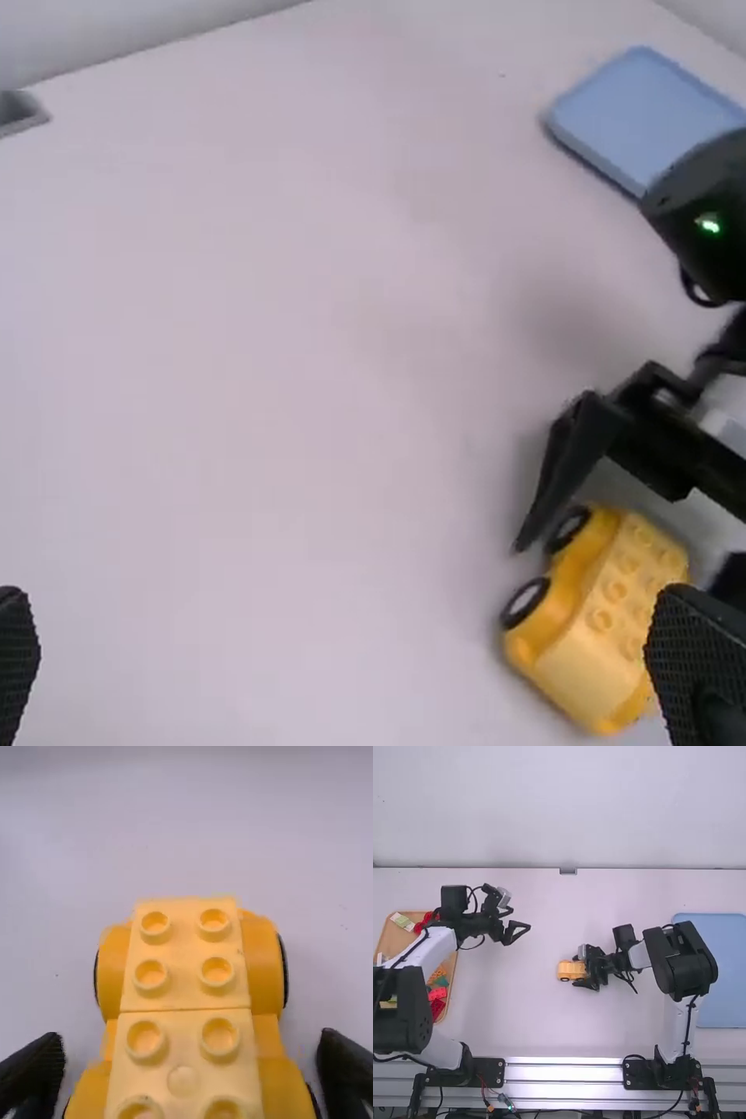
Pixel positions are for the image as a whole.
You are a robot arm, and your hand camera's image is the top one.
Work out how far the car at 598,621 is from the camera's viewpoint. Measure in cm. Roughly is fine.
25
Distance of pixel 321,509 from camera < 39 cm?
Yes
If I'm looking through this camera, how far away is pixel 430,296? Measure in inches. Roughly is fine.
15
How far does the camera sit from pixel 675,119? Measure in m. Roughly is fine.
0.63
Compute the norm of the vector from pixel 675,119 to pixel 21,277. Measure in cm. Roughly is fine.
60
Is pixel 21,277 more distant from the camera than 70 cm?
No
